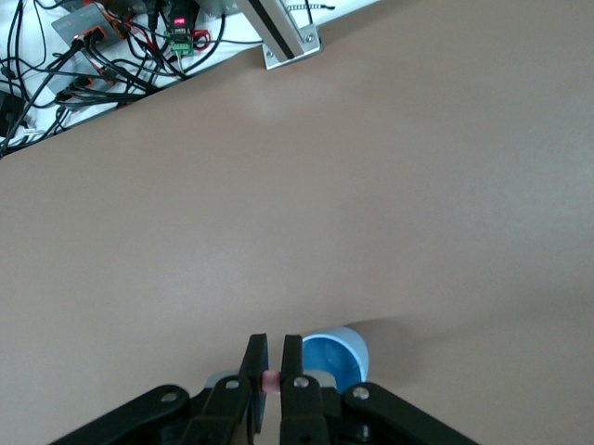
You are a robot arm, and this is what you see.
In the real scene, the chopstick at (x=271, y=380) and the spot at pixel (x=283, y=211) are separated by 361 mm, point to point.
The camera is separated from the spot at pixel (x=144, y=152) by 570 mm.
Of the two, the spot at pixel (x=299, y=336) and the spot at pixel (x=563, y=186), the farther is the spot at pixel (x=563, y=186).
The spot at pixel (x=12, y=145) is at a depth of 635 mm.
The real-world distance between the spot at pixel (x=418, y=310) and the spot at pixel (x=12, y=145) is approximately 727 mm.
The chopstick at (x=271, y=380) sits 138 mm from the camera.
